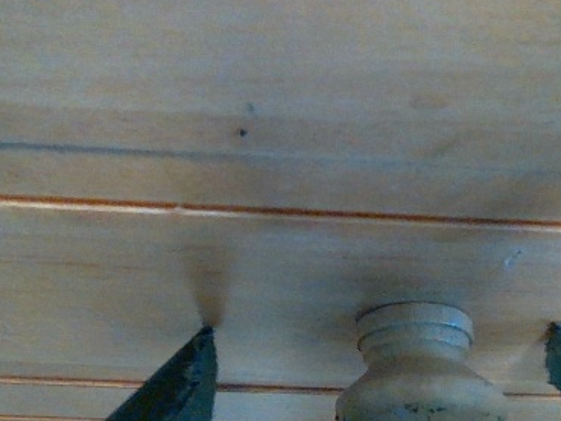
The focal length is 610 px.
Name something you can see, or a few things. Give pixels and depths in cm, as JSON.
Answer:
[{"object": "pale round knob", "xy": [418, 386], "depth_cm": 8.2}]

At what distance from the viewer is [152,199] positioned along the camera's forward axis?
0.229 feet

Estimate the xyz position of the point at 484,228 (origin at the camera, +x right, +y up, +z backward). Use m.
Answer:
(0.025, -0.002, -0.071)

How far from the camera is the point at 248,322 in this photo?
98 mm

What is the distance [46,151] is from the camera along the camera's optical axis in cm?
6.4

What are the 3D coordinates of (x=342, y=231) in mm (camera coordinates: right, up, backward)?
(8, -3, -73)

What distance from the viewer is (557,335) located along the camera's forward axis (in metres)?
0.093

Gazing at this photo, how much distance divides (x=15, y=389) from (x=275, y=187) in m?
0.094

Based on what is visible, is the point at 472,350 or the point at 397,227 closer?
the point at 397,227

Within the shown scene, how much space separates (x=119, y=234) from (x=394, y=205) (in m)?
0.034

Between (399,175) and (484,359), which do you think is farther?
(484,359)

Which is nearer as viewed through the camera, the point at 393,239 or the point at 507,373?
the point at 393,239

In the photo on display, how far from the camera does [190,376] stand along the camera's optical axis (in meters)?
0.084

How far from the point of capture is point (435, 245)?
7.5 centimetres

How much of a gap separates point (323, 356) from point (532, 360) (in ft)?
0.125

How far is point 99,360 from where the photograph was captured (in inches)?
4.51

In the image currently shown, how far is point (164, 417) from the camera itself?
0.252ft
